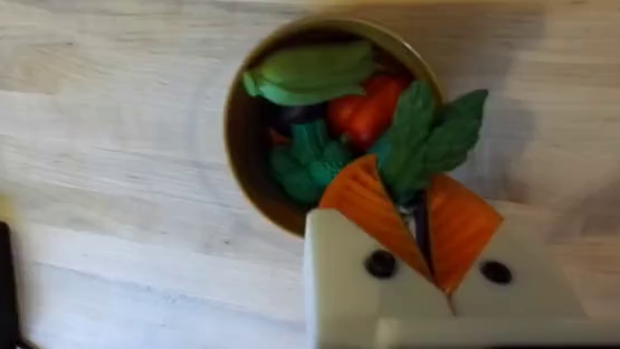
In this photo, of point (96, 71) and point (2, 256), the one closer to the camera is point (96, 71).
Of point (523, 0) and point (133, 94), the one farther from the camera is point (133, 94).
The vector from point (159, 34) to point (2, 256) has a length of 0.319 m.
